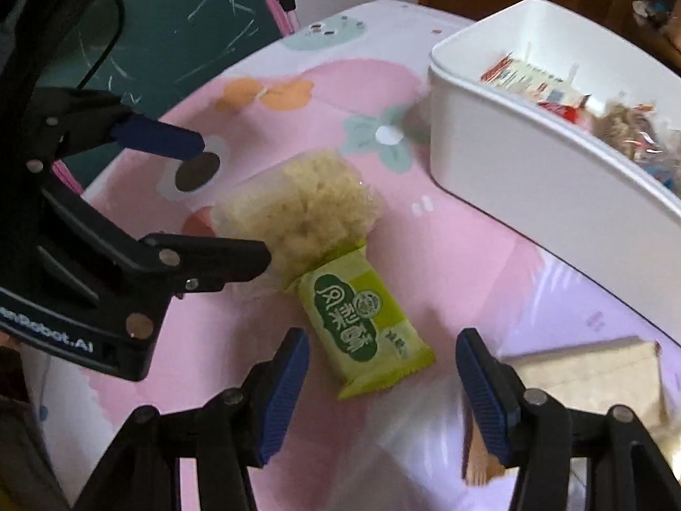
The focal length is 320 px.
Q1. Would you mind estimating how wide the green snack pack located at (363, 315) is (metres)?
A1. ~0.040 m.

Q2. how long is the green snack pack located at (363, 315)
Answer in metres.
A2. ~0.067 m.

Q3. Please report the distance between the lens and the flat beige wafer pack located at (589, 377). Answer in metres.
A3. ~0.127 m.

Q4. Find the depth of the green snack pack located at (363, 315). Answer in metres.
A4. ~0.143 m.

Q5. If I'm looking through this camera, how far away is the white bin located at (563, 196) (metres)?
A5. ~0.136 m.

